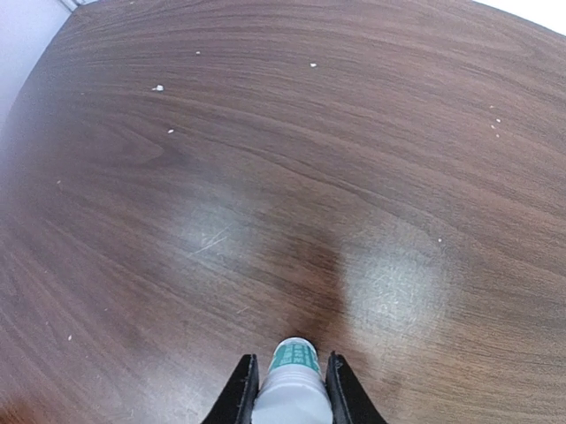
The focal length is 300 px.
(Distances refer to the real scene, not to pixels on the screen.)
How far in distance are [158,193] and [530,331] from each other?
0.895ft

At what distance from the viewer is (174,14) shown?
0.270 m

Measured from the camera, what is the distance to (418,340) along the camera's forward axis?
15.0 centimetres

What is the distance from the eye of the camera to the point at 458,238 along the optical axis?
0.159 meters

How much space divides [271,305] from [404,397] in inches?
3.90

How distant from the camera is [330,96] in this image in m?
0.200

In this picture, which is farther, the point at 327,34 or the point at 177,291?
the point at 327,34

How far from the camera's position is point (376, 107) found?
191 millimetres

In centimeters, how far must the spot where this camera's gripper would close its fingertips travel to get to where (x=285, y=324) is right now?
7.7

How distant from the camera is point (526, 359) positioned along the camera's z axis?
0.424 feet

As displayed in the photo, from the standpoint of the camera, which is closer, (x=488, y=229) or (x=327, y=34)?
(x=488, y=229)

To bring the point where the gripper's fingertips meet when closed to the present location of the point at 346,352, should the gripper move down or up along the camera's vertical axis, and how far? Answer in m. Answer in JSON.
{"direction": "down", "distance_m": 0.027}

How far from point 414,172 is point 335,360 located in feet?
0.432

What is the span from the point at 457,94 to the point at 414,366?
18.3 cm

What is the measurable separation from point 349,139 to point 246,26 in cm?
15.2

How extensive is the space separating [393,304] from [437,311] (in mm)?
27

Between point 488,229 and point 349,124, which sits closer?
point 488,229

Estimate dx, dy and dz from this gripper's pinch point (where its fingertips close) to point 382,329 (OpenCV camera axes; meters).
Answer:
(0.053, 0.013, 0.064)

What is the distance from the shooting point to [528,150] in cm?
16.1

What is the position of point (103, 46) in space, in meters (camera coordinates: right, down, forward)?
(-0.232, -0.206, 0.289)

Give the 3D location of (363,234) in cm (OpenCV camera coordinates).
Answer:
(4.5, 1.4, 17.2)

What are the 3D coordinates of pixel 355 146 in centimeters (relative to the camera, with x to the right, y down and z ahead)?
(4.4, -4.1, 18.7)

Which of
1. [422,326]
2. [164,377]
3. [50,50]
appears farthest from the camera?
[50,50]

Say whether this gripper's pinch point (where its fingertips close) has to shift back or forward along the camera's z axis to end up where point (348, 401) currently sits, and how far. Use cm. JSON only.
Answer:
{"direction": "back", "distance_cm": 2.9}

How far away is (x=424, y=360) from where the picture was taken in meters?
0.146

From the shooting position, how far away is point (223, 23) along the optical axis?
246mm

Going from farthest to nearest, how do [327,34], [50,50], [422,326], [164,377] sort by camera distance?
[50,50] → [327,34] → [164,377] → [422,326]
